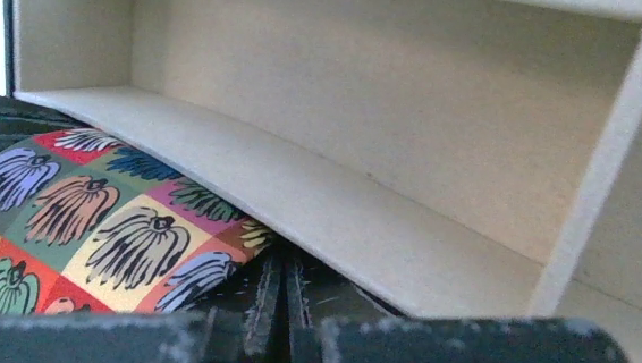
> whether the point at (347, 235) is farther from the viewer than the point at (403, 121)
no
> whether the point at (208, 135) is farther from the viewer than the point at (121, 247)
yes
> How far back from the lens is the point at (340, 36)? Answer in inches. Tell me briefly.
I'd estimate 5.3 inches.
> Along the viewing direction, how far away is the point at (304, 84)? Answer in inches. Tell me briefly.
The camera is 5.6 inches from the point at (304, 84).
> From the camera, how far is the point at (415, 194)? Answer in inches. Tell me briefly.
I'd estimate 5.2 inches.
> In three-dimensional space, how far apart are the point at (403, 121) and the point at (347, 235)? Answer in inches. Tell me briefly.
The distance is about 1.5 inches.
